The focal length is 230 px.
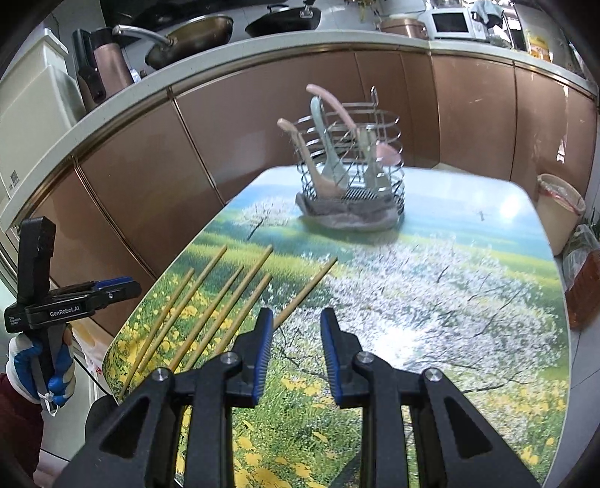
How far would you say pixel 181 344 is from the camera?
9.49 inches

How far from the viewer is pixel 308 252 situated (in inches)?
11.62

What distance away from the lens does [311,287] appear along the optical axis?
0.250 meters

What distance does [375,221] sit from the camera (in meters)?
0.264

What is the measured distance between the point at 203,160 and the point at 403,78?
820 mm

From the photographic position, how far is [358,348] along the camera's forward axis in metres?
0.087

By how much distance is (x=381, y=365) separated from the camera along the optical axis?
0.240 feet

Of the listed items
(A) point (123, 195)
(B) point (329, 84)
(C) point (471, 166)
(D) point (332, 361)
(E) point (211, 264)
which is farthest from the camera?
(C) point (471, 166)

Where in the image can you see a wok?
[195, 36]

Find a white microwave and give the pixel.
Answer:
[452, 22]

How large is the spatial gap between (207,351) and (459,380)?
0.252 metres

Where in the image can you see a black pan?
(284, 18)

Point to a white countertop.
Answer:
(337, 37)

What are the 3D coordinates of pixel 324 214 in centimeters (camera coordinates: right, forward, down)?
(3.6, 30.3, -5.2)

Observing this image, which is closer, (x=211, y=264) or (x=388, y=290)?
(x=388, y=290)

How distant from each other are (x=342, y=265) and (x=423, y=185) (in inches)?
8.35

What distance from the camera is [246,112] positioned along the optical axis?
1.507 feet

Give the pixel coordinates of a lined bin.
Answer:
(558, 210)

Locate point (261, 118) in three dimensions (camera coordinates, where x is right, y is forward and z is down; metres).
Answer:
(-0.088, 0.484, -0.326)

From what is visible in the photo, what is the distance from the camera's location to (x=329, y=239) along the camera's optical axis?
0.989 feet

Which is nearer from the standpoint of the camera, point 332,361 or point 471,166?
point 332,361

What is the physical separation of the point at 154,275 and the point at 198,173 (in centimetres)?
27.9

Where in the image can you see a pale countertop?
(364,36)
